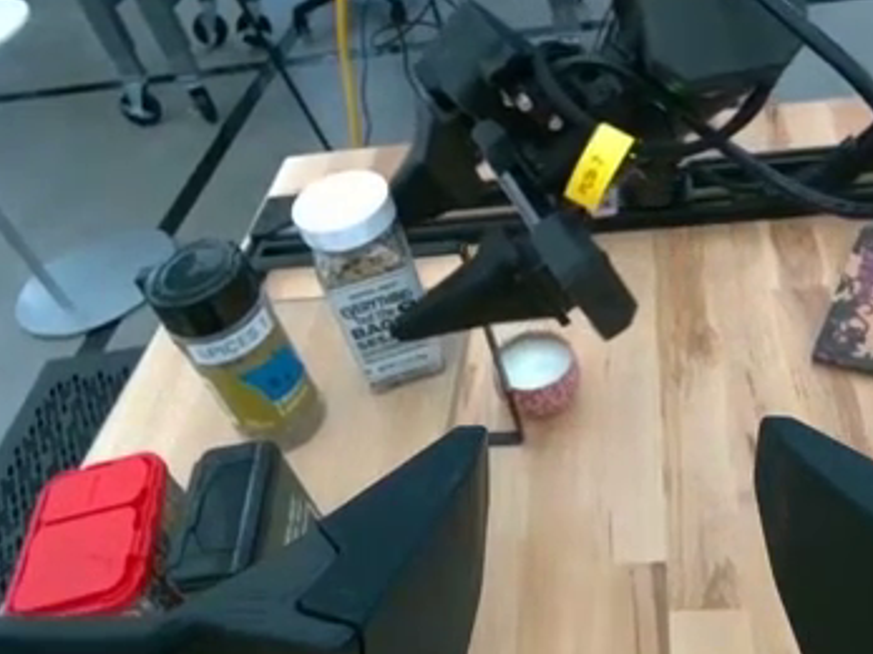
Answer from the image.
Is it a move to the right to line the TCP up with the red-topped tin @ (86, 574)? no
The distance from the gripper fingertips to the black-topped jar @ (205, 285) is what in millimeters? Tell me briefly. The black-topped jar @ (205, 285) is 286 millimeters away.
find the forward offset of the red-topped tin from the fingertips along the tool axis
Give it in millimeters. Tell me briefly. 134 millimeters in the pointing direction.
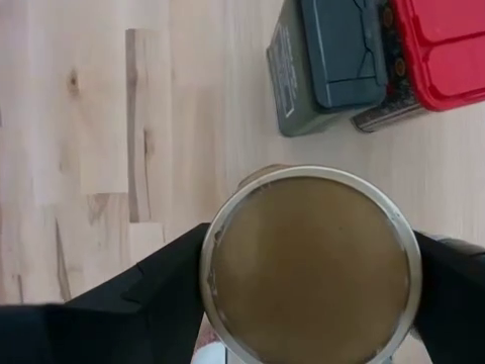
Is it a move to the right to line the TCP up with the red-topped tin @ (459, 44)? yes
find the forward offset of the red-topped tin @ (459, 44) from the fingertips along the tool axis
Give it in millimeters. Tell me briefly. 50 millimeters in the pointing direction.
